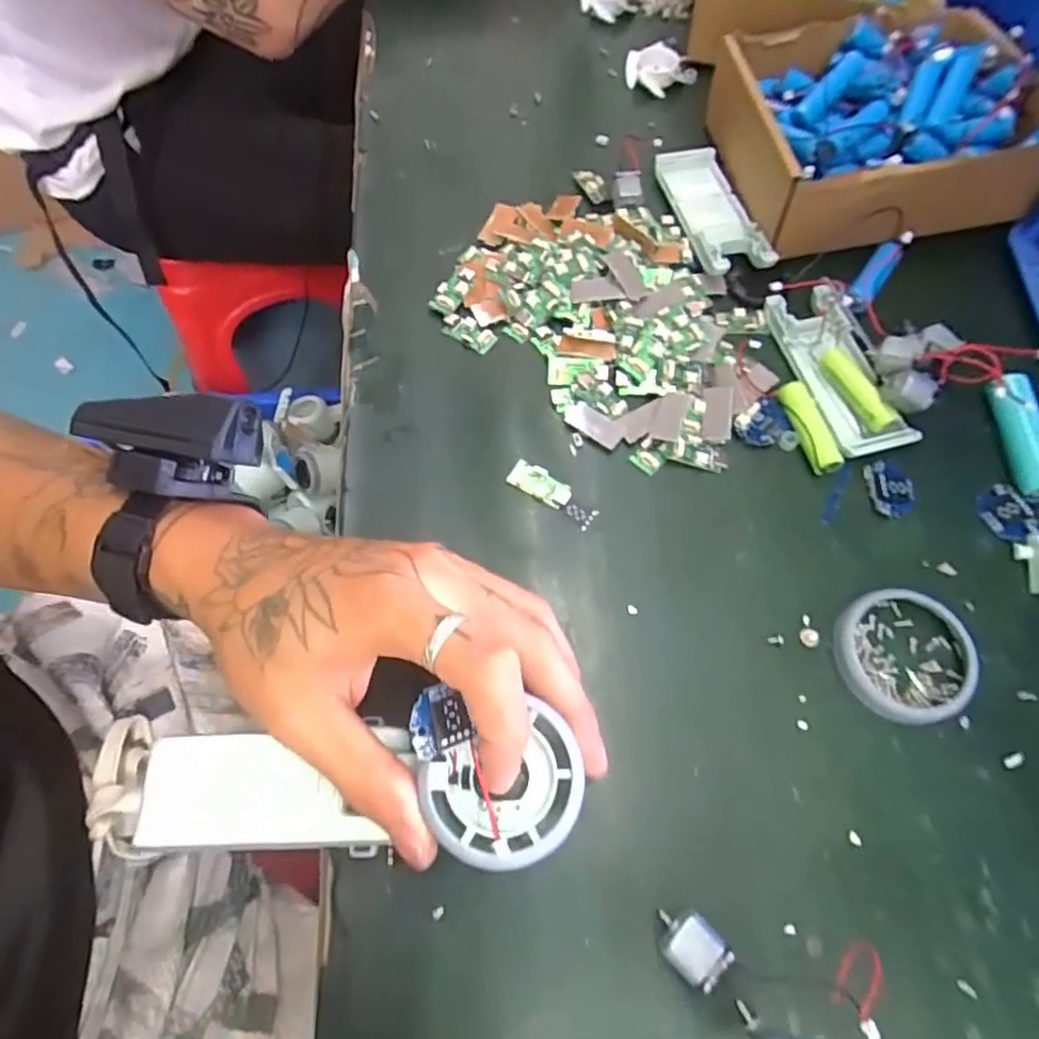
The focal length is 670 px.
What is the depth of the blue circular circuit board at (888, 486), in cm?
33.1
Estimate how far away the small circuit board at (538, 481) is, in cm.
33.4
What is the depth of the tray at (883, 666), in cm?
29.7
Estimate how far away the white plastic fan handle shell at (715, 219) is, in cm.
40.2
